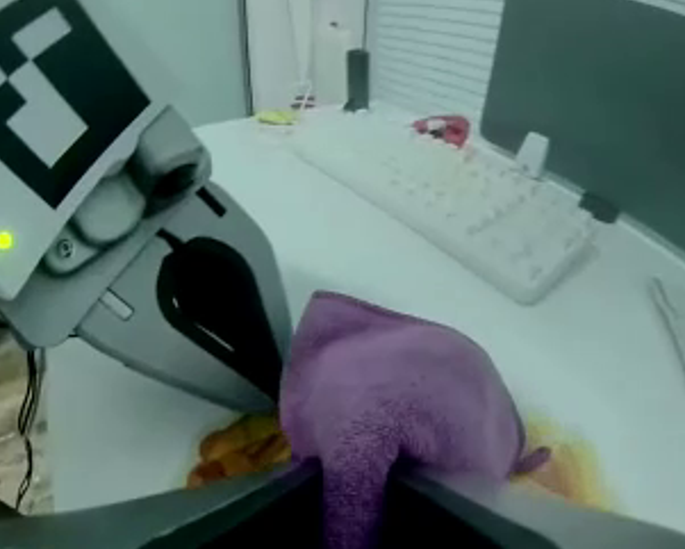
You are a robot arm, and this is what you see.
Input: Which one's further back, pixel (285, 231) or pixel (92, 215)?
Output: Looks like pixel (285, 231).
Input: How far does pixel (285, 231) sit from pixel (463, 105)?
Output: Looks like 44.6 centimetres.
Input: Who's farther from the camera here, pixel (492, 247) or pixel (376, 402)?
Output: Pixel (492, 247) is deeper.
Input: What's the z-distance of pixel (463, 105) from the camera?
Output: Somewhere near 55.9 centimetres.
Input: Range to pixel (269, 447)?
Output: It's roughly 16.0 centimetres from the lens.
Input: Estimate the distance between the camera and pixel (253, 69).
Output: Maybe 138.5 centimetres.
Input: What's the 3D distance pixel (269, 447) to pixel (253, 69)?
Output: Close to 162.0 centimetres.
